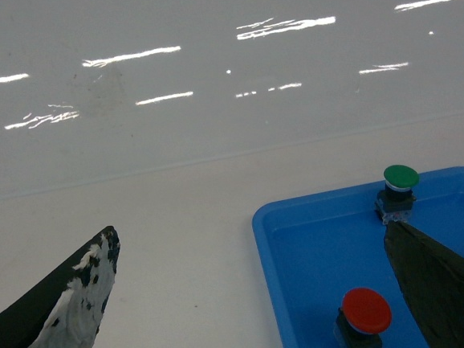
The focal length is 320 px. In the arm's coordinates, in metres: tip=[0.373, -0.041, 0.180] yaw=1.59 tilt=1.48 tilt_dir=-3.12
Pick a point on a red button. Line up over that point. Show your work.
Red button: pixel (365, 308)
Where the gripper would land: below the image
Gap right in the image ≈ 0.084 m
Gap up in the image ≈ 0.076 m
Image right, in the arm's axes = (cos(yaw), sin(yaw)) = (cos(1.59), sin(1.59)) = (-0.019, 1.000)
Image up, in the arm's axes = (-sin(yaw), cos(yaw)) = (-1.000, -0.019)
Move = gap right · image right + gap up · image up = 0.084 · (-0.019, 1.000) + 0.076 · (-1.000, -0.019) = (-0.078, 0.083) m
Goal = tip + move = (0.373, -0.041) + (-0.078, 0.083) = (0.295, 0.042) m
Distance to move = √((-0.078)² + 0.083²) = 0.114 m
Lined up already (within 0.02 m)? 0.114 ≥ 0.02, so no
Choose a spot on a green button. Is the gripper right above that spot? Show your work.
Green button: pixel (399, 175)
Where the gripper would land: below the image
Gap right in the image ≈ 0.181 m
Gap up in the image ≈ 0.235 m
Image right, in the arm's axes = (cos(yaw), sin(yaw)) = (cos(1.59), sin(1.59)) = (-0.019, 1.000)
Image up, in the arm's axes = (-sin(yaw), cos(yaw)) = (-1.000, -0.019)
Move = gap right · image right + gap up · image up = 0.181 · (-0.019, 1.000) + 0.235 · (-1.000, -0.019) = (-0.238, 0.177) m
Goal = tip + move = (0.373, -0.041) + (-0.238, 0.177) = (0.135, 0.136) m
Distance to move = √((-0.238)² + 0.177²) = 0.297 m
Lined up (within 0.02 m)? 0.297 ≥ 0.02, so no
